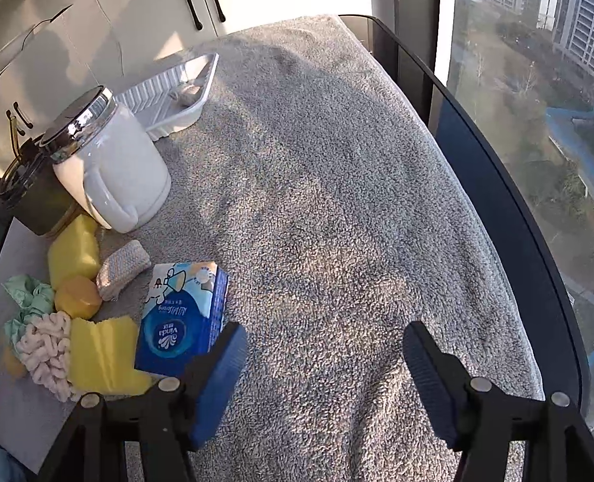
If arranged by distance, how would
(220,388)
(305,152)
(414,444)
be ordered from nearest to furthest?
(220,388) < (414,444) < (305,152)

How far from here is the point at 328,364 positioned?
155 millimetres

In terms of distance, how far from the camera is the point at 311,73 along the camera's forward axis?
33.0 centimetres

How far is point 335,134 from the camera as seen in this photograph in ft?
0.832

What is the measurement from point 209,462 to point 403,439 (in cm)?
11.3

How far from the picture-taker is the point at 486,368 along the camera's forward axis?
13.1 centimetres

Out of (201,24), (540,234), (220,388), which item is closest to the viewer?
(220,388)

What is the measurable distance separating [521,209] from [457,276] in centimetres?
9.2

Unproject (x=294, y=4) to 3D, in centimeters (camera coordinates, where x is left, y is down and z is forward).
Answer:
(2.2, -57.2, 54.4)

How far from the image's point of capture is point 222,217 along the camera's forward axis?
224mm

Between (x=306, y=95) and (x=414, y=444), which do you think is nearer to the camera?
(x=414, y=444)

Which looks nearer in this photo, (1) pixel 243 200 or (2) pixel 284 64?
(1) pixel 243 200

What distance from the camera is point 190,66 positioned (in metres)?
0.390

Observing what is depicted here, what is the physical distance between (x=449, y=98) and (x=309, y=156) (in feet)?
0.604

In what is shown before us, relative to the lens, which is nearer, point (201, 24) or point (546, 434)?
point (546, 434)

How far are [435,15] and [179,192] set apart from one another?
70.3 cm

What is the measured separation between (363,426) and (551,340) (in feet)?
0.447

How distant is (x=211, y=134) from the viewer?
11.64 inches

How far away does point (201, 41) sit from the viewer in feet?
1.958

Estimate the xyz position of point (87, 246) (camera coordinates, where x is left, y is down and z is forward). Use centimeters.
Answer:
(19.0, 0.3, 21.7)

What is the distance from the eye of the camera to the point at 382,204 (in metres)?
0.204

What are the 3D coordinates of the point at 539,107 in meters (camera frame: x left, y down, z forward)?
(-0.557, -0.325, 0.463)

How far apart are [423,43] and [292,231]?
688mm
